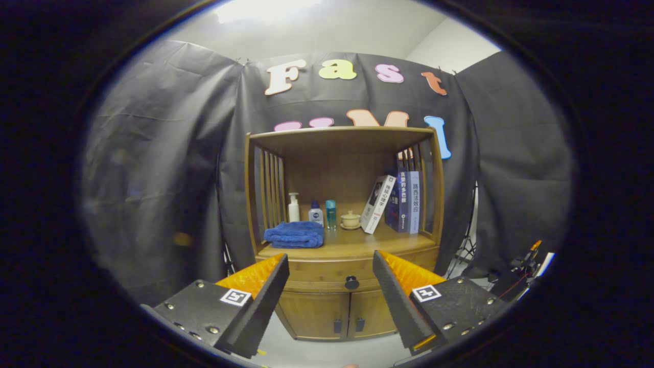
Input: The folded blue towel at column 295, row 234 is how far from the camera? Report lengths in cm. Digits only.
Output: 46.9
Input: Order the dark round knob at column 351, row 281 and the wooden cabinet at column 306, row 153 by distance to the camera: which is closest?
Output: dark round knob
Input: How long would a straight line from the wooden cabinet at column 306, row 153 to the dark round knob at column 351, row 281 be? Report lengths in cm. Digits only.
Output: 57.3
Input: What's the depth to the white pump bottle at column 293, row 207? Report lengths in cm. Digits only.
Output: 68.9
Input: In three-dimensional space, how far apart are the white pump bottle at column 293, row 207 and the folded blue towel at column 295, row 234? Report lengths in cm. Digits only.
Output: 23.5
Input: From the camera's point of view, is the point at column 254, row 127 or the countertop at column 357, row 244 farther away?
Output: point at column 254, row 127
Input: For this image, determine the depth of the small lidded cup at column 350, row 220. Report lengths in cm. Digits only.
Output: 65.6
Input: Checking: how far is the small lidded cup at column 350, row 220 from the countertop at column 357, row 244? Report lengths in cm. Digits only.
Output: 17.5
